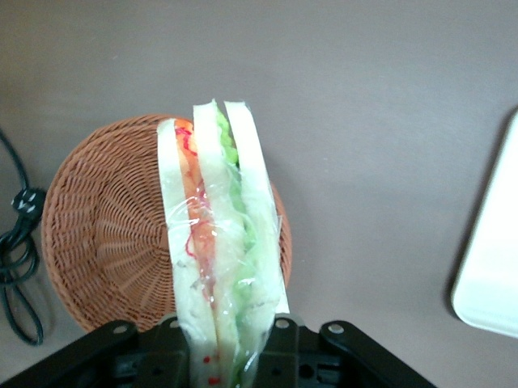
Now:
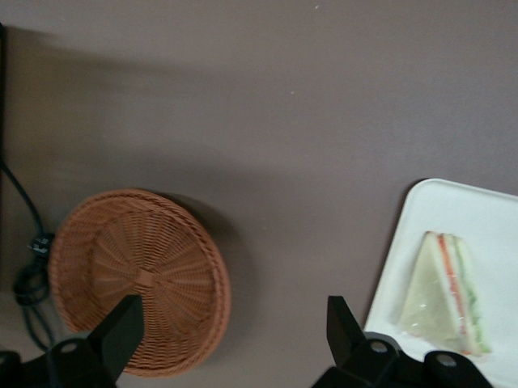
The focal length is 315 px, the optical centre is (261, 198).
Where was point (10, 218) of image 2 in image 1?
out of view
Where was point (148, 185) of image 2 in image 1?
hidden
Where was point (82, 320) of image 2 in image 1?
[85, 299]
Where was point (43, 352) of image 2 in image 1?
[28, 346]
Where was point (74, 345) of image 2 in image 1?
on the gripper
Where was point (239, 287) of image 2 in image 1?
hidden
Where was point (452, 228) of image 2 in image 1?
out of view
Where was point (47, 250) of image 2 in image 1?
[35, 208]
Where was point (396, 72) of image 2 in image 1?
out of view
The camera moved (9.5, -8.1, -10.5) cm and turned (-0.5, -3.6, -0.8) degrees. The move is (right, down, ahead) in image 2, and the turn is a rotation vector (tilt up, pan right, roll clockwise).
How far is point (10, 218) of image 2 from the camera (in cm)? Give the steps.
Same point in image 1: out of view, so can't triangulate
Depth by eye: about 55.0 cm
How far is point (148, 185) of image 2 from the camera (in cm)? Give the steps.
Same point in image 1: hidden, so can't triangulate
Depth by eye: about 49.3 cm
